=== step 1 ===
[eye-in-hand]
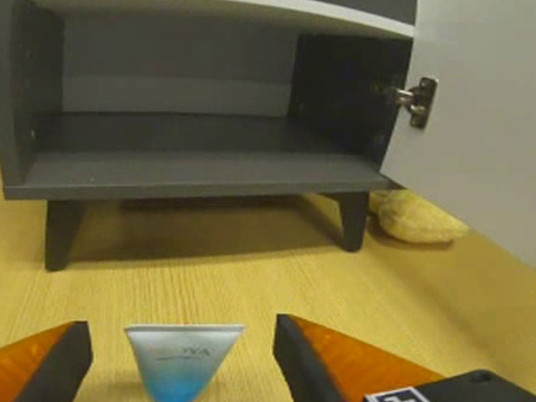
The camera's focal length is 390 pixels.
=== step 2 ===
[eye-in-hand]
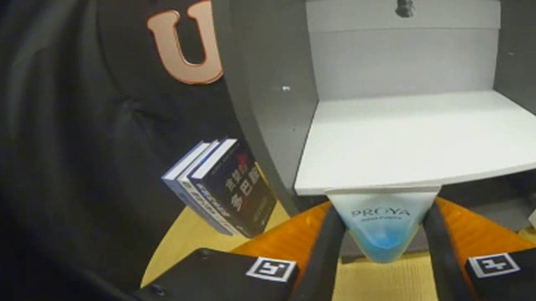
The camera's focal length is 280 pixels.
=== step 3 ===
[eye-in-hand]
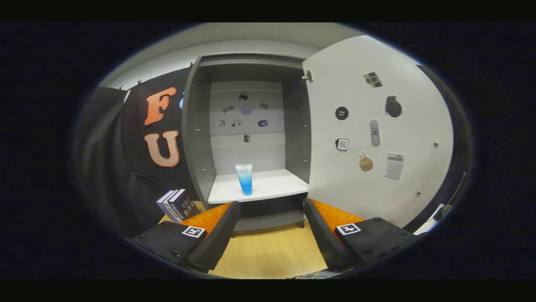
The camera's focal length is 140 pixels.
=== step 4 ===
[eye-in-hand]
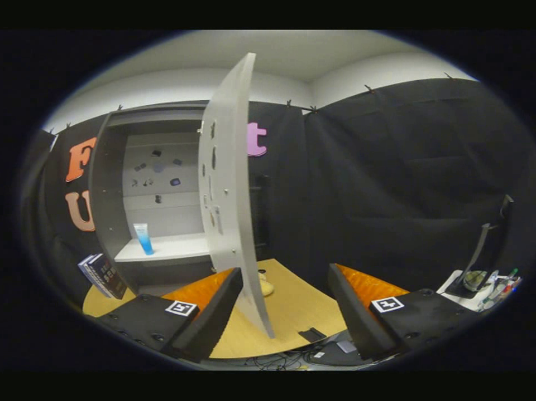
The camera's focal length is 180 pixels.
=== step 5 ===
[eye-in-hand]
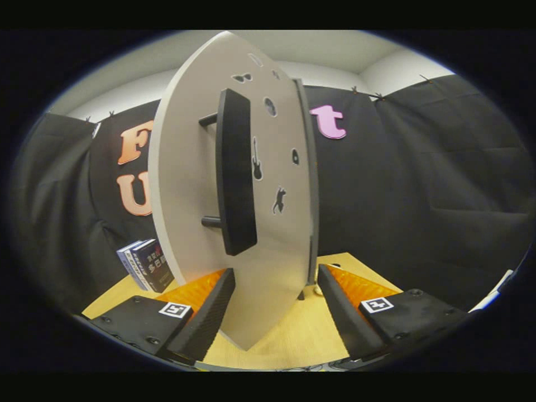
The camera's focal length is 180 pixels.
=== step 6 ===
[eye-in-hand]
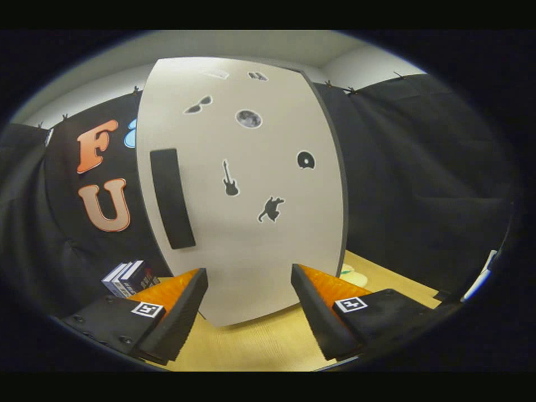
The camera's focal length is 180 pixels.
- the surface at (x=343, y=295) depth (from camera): 3.6 inches
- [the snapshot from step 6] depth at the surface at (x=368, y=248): 42.0 inches
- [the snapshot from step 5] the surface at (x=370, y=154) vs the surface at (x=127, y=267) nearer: the surface at (x=127, y=267)
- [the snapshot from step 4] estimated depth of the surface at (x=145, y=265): 32.9 inches
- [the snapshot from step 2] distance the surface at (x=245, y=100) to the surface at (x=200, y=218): 20.7 inches
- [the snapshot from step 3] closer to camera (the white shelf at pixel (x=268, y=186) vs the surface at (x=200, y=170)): the surface at (x=200, y=170)
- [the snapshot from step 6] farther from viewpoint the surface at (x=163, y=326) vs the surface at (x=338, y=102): the surface at (x=338, y=102)
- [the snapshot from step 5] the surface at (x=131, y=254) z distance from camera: 17.6 inches
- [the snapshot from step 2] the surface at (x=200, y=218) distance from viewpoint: 25.3 inches
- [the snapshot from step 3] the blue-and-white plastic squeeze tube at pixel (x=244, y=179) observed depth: 15.8 inches
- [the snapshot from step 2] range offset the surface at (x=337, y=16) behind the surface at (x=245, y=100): 8.3 inches
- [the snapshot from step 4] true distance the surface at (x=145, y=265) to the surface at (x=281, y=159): 45.6 inches
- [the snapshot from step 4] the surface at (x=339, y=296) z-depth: 4.1 inches
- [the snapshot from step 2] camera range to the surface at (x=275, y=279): 3.1 inches
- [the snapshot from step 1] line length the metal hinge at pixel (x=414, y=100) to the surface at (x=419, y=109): 0.5 inches
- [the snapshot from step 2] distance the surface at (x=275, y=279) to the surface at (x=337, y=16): 18.0 inches
